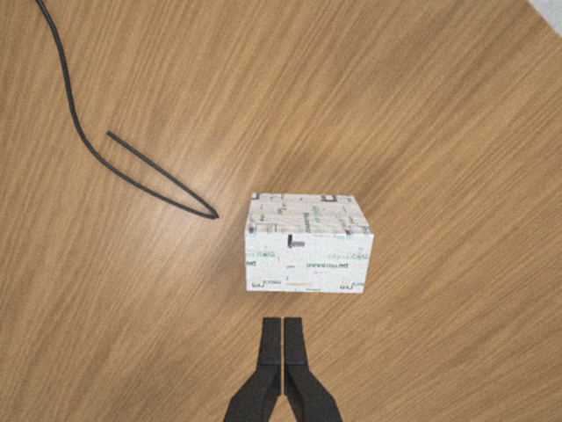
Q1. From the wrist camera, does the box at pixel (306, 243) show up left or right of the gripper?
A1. Right.

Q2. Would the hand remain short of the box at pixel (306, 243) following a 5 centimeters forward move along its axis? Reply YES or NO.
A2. YES.

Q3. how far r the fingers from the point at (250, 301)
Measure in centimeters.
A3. Roughly 19.1 centimeters.

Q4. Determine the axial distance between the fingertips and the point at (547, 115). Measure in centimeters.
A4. Roughly 14.8 centimeters.

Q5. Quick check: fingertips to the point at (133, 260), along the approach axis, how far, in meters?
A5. Roughly 0.142 meters.

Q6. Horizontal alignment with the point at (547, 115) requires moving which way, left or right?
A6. Right.

